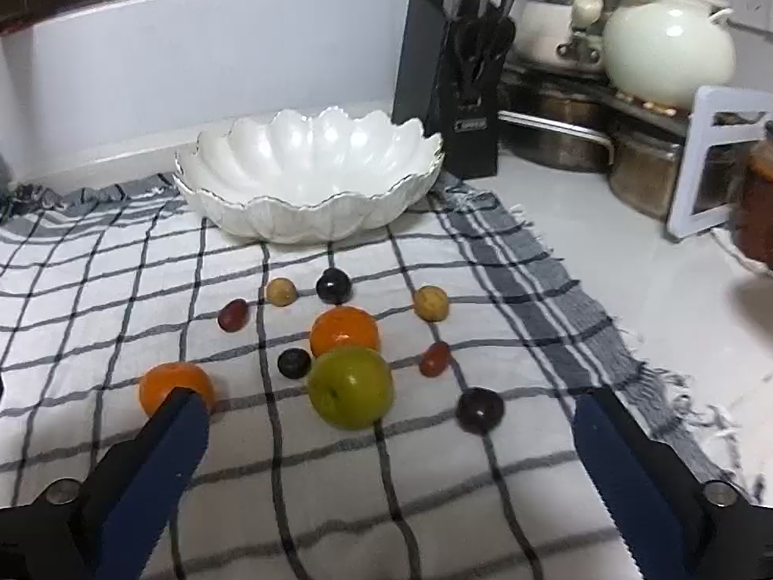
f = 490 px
(1) how wide would u say the green apple is
(1) 4 in (2) 2 in
Solution: (2)
(2) Could you check which is nearer to the camera, the cloth or the knife block?
(1) the knife block (2) the cloth
Solution: (2)
(3) What's the as-the-crow-flies distance from the knife block at (x=425, y=91) to the cloth at (x=404, y=573)?
(1) 11 in (2) 19 in
Solution: (2)
